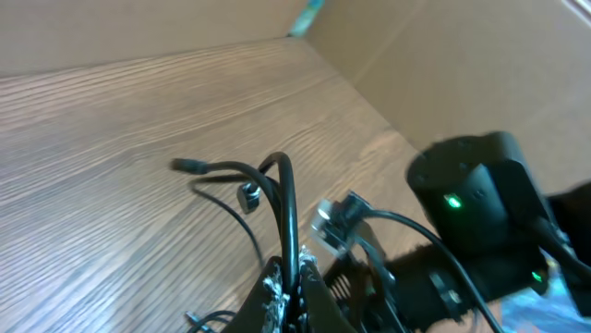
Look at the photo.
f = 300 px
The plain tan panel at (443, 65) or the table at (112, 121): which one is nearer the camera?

table

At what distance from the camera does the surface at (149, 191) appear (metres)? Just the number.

0.373

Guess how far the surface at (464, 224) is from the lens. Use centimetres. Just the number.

19.4

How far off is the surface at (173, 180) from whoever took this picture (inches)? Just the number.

15.7

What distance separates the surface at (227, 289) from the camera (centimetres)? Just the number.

35.2

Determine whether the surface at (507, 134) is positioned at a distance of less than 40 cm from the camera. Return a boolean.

True

